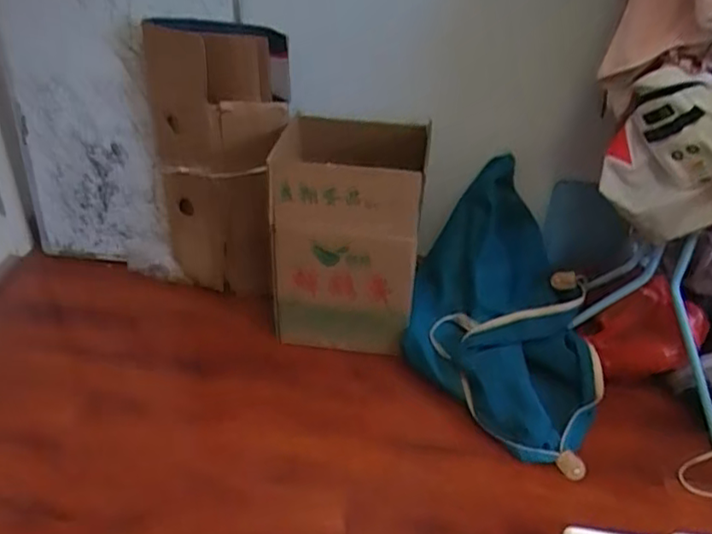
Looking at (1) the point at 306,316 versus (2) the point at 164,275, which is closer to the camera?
(1) the point at 306,316

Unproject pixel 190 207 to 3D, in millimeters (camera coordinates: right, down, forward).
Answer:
(-403, -145, 1568)

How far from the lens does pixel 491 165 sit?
1521 mm

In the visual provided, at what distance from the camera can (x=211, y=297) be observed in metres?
1.638

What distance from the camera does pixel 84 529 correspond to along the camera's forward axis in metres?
1.141

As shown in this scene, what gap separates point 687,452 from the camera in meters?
1.311

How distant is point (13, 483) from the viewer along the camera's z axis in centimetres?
120.1

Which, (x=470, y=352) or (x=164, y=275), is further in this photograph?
(x=164, y=275)

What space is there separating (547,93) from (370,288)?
0.584m

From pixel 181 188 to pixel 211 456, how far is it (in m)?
0.638

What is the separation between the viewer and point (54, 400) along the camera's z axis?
131.2cm

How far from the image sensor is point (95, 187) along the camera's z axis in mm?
1665

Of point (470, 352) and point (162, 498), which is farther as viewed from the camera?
point (470, 352)

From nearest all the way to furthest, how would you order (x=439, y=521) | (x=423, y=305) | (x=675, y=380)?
(x=439, y=521) < (x=675, y=380) < (x=423, y=305)

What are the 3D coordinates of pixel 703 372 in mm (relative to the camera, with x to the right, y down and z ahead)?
(736, 223, 1359)

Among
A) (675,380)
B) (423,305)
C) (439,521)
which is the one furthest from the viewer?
(423,305)

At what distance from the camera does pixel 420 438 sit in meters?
1.303

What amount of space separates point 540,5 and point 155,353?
3.527 feet

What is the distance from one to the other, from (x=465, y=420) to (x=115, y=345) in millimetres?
775

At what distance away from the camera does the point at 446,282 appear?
5.117 ft

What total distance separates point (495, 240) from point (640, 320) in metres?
0.354

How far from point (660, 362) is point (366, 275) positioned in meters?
0.651

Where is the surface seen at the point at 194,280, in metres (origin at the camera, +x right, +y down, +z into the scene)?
(-0.427, 0.035, 1.696)
